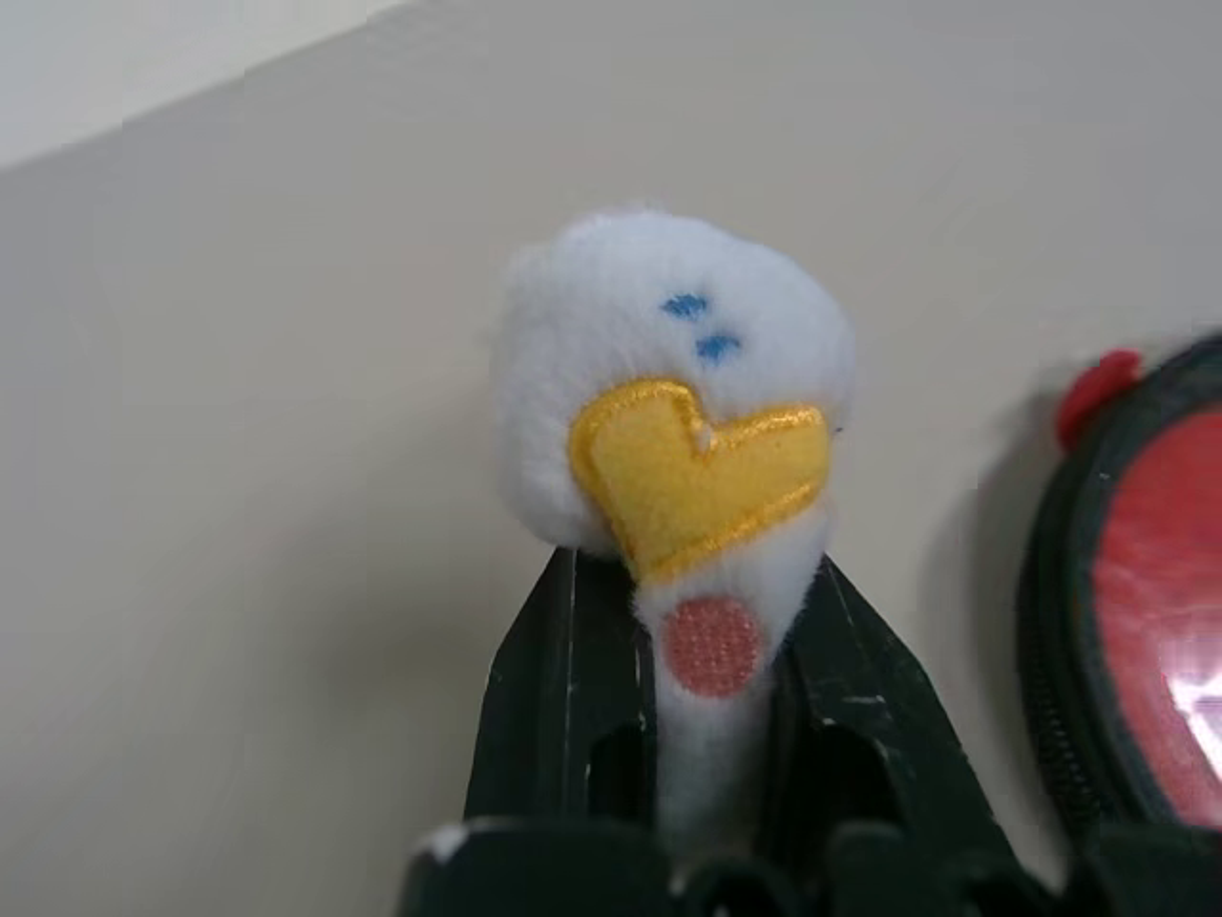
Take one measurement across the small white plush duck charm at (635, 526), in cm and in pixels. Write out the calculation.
Physical size ≈ 3.0 cm
Endpoints: (512, 506), (821, 557)
Size in pixels = sqrt((821 - 512)^2 + (557 - 506)^2) = 313 px
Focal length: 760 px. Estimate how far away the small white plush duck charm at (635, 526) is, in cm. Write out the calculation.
Depth = focal length * physical size / size in pixels = 760 * 3.0 / 313 = 7.3 cm
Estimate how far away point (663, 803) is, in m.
0.067
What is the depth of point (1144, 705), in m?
0.132
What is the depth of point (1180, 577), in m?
0.147
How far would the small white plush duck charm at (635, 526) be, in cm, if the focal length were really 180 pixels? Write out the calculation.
Depth = focal length * physical size / size in pixels = 180 * 3.0 / 313 = 1.7 cm
